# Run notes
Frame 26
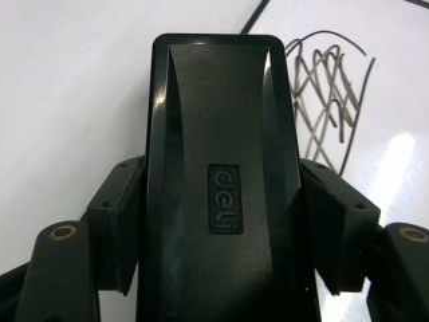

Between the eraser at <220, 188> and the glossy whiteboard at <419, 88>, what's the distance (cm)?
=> Roughly 12.1 cm.
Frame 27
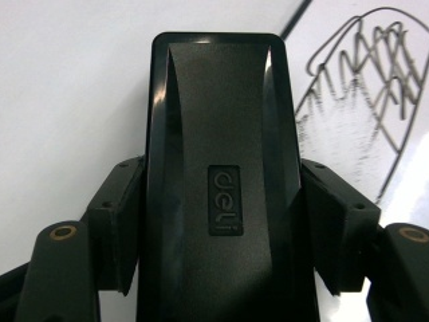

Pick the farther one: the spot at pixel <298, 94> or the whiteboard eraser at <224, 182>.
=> My answer is the spot at pixel <298, 94>.
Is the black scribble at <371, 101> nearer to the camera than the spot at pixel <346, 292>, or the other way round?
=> The spot at pixel <346, 292> is closest.
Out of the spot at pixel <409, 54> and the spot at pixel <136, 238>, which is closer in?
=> The nearer one is the spot at pixel <136, 238>.
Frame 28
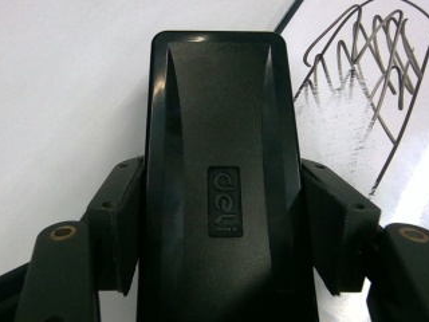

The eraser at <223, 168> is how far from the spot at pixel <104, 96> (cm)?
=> My estimate is 9.3 cm.
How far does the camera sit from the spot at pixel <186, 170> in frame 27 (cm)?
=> Maybe 8.2 cm.
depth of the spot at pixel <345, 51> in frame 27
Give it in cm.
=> Looks like 14.5 cm.
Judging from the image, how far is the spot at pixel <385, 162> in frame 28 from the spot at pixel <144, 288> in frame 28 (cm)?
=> They're about 10.7 cm apart.
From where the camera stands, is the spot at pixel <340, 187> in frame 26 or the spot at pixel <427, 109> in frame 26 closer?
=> The spot at pixel <340, 187> in frame 26 is the nearer one.
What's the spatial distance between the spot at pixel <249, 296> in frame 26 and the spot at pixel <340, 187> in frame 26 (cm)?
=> About 3.6 cm, straight-line.
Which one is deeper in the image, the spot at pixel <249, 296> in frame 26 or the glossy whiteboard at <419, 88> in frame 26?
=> The more distant is the glossy whiteboard at <419, 88> in frame 26.
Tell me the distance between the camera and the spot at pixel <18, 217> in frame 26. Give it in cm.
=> Depth: 11.9 cm.
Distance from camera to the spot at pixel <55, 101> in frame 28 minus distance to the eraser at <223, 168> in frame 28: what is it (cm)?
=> About 6.3 cm further away.
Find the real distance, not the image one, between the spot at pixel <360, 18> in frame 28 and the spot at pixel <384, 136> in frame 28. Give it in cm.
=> Roughly 6.2 cm in a straight line.
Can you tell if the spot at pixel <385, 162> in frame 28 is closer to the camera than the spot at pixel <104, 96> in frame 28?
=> Yep.
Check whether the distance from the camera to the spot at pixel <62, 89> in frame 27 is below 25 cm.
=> Yep.
